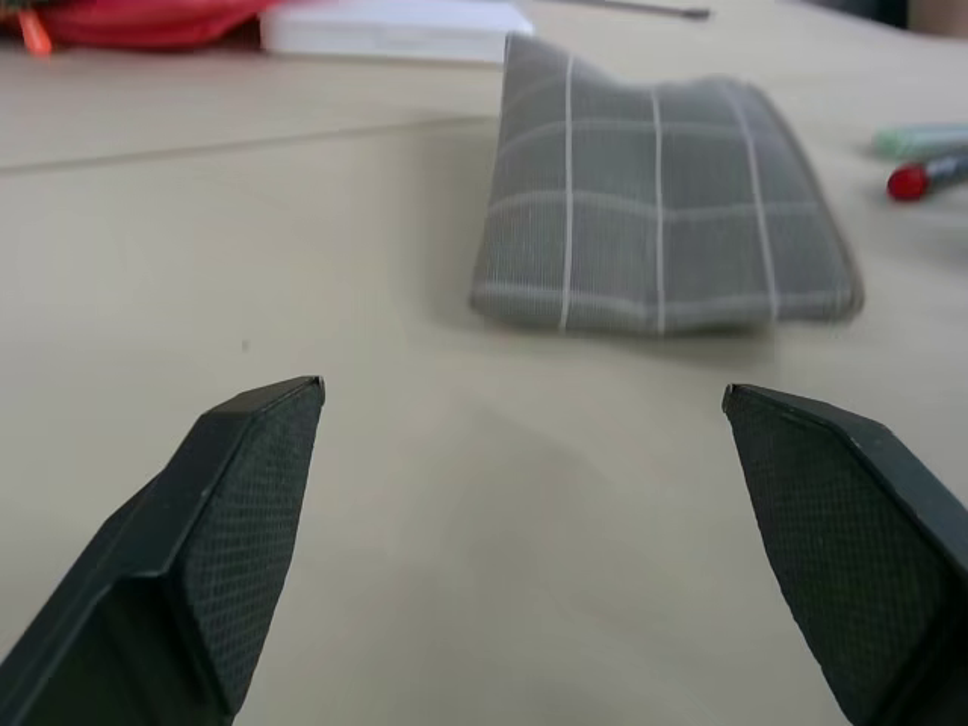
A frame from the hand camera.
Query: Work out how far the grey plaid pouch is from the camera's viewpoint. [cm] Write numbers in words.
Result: Twenty centimetres
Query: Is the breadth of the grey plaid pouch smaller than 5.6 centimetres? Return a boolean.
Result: False
